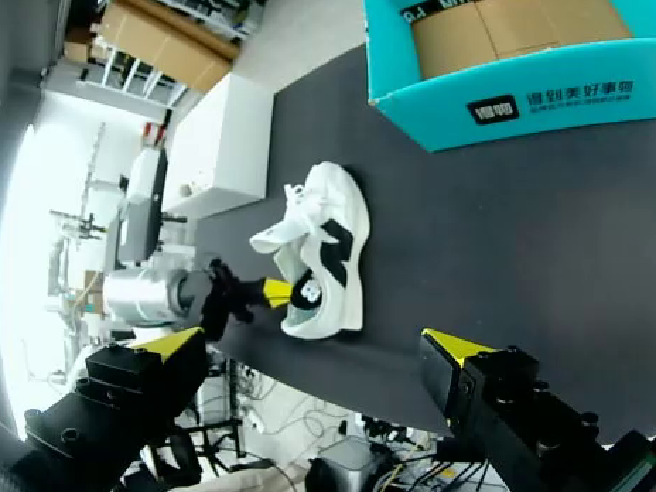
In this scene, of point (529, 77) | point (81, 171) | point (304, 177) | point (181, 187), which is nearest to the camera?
point (529, 77)

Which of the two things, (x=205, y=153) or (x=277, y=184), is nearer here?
(x=277, y=184)

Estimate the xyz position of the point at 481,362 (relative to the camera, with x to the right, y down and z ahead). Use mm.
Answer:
(43, 33, 72)

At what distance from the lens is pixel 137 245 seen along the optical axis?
1645mm

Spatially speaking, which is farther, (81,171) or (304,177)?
(81,171)

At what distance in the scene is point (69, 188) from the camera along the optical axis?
3.267 metres

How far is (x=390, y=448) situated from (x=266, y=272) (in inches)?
37.69

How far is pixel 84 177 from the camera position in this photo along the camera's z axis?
3449mm

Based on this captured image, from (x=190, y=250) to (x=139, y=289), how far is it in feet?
4.788

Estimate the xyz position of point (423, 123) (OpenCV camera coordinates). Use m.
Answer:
(0.119, -0.149, 0.334)

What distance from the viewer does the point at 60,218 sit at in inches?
46.86

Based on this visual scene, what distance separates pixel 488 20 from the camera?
0.334 metres

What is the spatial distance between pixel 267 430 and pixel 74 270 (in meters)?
3.617

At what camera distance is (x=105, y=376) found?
65mm

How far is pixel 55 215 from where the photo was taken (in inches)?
46.05

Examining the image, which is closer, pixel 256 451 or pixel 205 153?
pixel 205 153

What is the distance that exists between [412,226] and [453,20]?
1.231 feet

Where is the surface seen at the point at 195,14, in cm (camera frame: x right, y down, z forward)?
(-141.9, -250.5, 229.9)

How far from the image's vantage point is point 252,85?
66.3 centimetres

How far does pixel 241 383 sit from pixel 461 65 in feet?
7.240

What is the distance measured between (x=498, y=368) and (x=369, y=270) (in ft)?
1.321

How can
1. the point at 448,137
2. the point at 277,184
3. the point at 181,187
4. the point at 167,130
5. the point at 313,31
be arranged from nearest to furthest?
the point at 448,137 → the point at 277,184 → the point at 181,187 → the point at 313,31 → the point at 167,130

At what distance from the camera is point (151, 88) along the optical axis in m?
3.867
